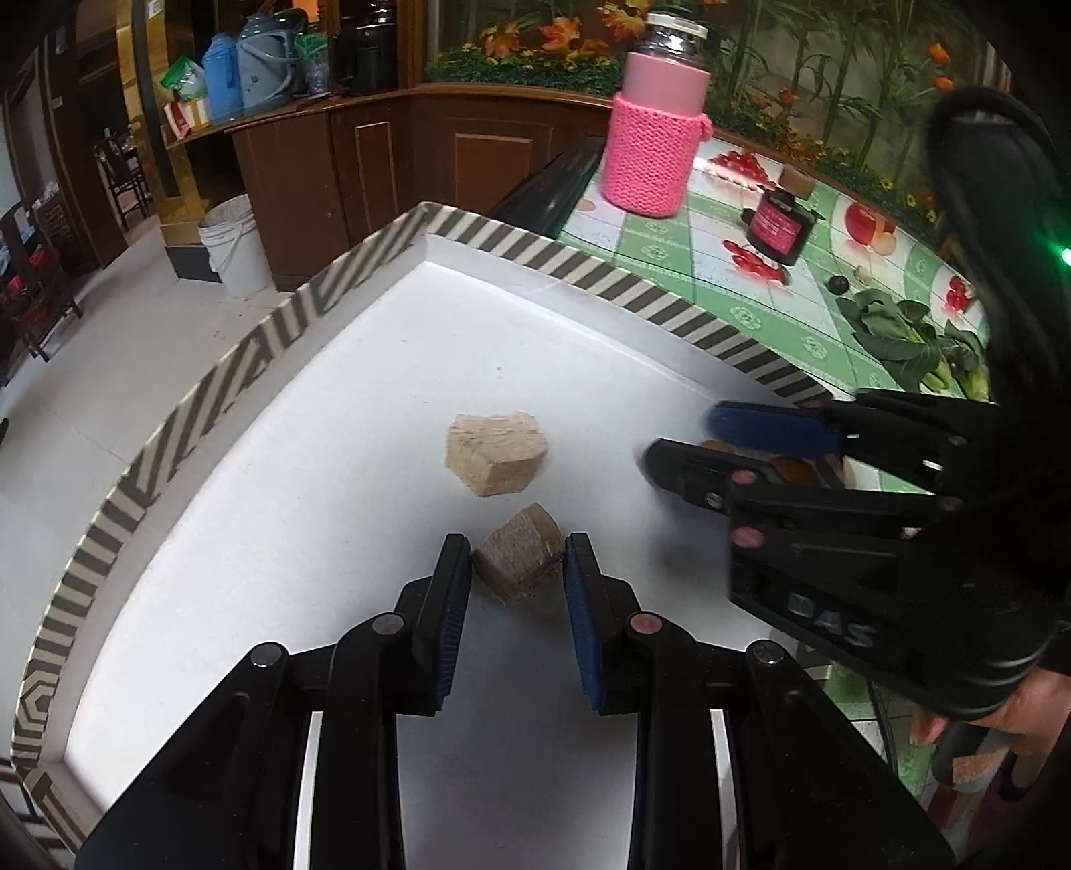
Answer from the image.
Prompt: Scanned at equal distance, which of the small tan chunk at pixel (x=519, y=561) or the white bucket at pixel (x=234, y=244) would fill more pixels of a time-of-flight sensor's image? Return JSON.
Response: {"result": "the white bucket"}

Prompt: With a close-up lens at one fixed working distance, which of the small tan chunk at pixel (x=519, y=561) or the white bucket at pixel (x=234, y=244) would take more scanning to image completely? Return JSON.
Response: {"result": "the white bucket"}

